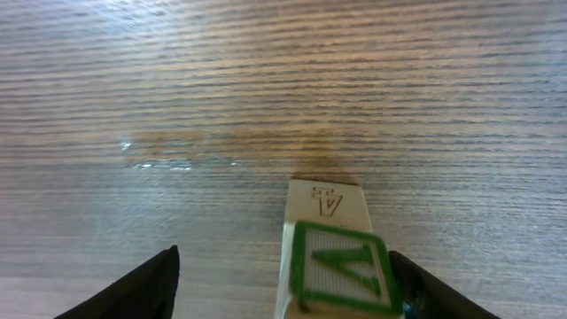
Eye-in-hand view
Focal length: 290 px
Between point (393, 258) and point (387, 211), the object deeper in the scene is point (387, 211).
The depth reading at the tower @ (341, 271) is 80 mm.
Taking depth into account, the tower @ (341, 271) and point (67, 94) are 126 mm apart.
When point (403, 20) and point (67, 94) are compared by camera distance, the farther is point (67, 94).
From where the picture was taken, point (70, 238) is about 158 mm away.
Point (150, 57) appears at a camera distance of 107 mm.
